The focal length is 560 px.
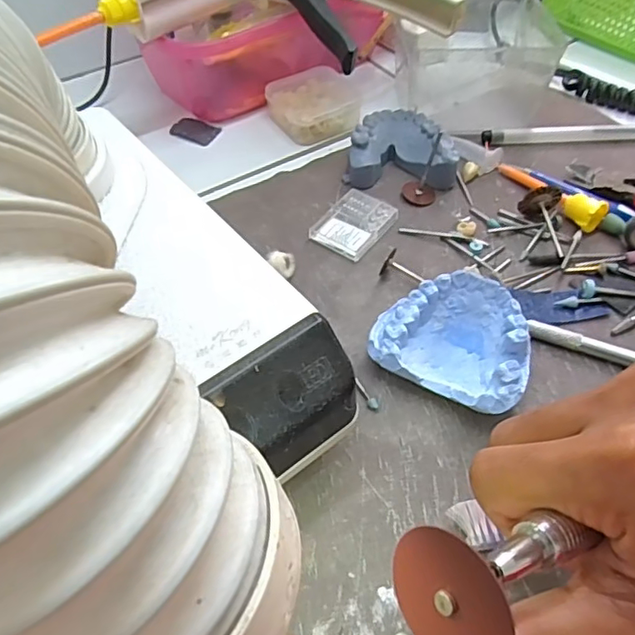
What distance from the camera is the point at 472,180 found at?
35.4cm

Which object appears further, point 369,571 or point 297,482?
point 297,482

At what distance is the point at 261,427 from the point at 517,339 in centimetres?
12.1

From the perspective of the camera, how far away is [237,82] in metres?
0.398

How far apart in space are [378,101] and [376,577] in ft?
1.092

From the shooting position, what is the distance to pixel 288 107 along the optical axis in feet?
1.262

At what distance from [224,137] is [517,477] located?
1.035 feet

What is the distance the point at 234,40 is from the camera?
0.355 meters

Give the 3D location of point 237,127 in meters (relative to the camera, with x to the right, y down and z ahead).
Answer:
(-0.057, -0.136, 0.397)

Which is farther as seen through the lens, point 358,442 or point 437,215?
point 437,215

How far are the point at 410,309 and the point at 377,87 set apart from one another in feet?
0.772

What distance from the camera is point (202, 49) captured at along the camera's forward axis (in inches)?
14.06

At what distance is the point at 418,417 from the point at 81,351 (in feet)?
0.650

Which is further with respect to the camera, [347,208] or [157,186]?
[347,208]

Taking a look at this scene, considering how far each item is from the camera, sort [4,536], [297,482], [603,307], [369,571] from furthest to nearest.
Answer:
[603,307]
[297,482]
[369,571]
[4,536]

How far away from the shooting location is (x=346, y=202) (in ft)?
1.096

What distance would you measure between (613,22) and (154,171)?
39.4 centimetres

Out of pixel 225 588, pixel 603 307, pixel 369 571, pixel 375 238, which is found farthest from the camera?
pixel 375 238

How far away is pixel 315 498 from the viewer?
22.9cm

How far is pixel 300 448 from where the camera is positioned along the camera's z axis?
8.02 inches

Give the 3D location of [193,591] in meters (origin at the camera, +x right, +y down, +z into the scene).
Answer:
(-0.019, 0.043, 0.087)

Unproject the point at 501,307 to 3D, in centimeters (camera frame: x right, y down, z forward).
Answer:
(8.4, -0.5, 25.5)

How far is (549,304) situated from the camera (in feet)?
0.942
